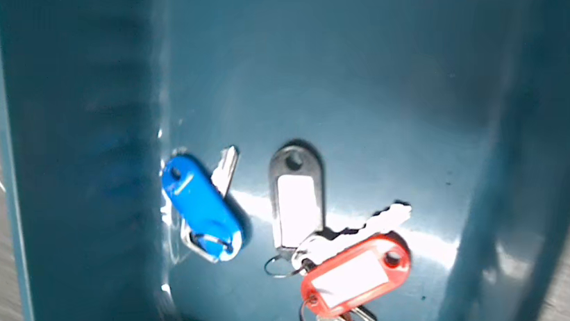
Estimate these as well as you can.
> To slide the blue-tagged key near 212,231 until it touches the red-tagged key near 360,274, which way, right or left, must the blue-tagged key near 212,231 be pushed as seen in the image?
Right.
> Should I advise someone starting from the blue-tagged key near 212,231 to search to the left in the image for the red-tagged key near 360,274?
No.
